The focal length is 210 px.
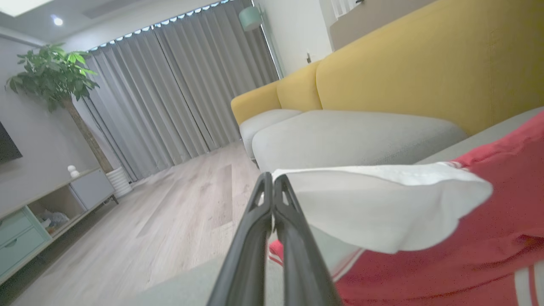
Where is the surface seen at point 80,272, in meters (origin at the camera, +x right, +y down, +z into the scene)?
(-1.182, 0.684, 1.215)

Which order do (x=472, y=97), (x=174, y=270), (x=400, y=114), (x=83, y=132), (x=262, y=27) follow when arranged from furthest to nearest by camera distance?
1. (x=262, y=27)
2. (x=83, y=132)
3. (x=174, y=270)
4. (x=400, y=114)
5. (x=472, y=97)

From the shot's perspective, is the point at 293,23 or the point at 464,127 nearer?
the point at 464,127

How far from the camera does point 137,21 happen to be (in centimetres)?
285.4

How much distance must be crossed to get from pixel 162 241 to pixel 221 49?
296.4cm

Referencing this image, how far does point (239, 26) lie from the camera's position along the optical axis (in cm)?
316.6

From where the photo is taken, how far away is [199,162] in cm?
294.4

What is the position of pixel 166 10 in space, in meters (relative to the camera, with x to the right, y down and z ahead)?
(-1.510, -2.171, 2.892)

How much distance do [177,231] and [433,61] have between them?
147.3 cm

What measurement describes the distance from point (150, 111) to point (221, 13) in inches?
72.81

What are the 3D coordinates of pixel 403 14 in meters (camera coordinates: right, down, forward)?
(0.643, -0.720, 0.978)

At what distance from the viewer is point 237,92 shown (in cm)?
337.3

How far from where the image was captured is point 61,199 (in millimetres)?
1863

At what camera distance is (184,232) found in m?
1.234

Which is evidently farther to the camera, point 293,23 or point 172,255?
point 293,23

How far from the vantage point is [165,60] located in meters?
3.074

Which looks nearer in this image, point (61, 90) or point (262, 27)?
point (61, 90)

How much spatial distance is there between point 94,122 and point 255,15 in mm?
2845

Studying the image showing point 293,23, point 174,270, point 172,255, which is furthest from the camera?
point 293,23

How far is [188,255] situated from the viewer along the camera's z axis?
100.9 cm

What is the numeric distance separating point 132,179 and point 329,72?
3.470m

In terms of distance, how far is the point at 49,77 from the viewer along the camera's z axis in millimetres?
2080

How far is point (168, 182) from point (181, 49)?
2015 millimetres
